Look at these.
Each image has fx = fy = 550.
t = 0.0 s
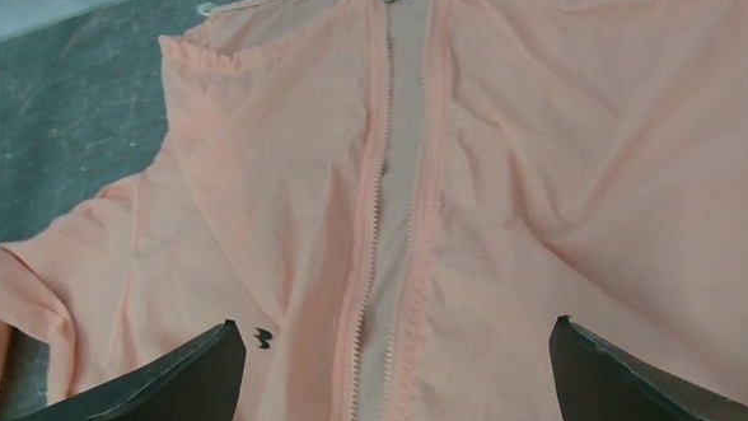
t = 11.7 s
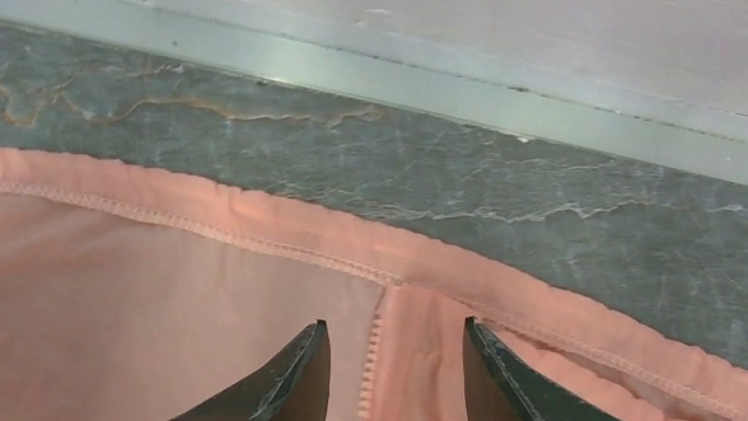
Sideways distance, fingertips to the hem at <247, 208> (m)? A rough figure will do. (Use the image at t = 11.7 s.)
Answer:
left 0.06
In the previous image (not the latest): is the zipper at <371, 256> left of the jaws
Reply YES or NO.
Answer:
YES
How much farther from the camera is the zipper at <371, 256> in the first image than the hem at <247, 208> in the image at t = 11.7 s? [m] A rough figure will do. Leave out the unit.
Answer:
0.14
